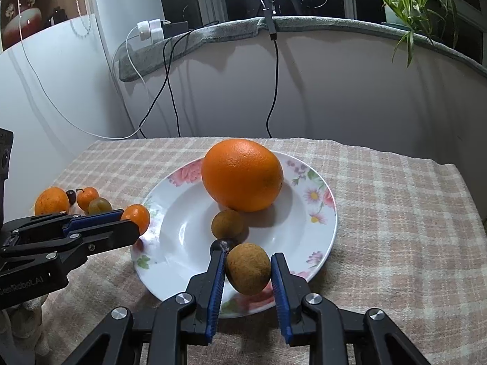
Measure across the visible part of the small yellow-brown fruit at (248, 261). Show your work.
Real size ≈ 3.0 cm
Opposite edges: (248, 243), (248, 295)
Size in the image = 295 - 243 = 52 px
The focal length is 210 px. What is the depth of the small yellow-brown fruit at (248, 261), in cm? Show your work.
Distance from the camera = focal length * real size / size in the image = 210 * 3.0 / 52 = 12.1 cm
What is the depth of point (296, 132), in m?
0.450
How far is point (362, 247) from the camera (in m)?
0.165
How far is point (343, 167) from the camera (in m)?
0.243
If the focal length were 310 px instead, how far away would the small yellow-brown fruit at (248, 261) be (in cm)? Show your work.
Distance from the camera = focal length * real size / size in the image = 310 * 3.0 / 52 = 17.9 cm
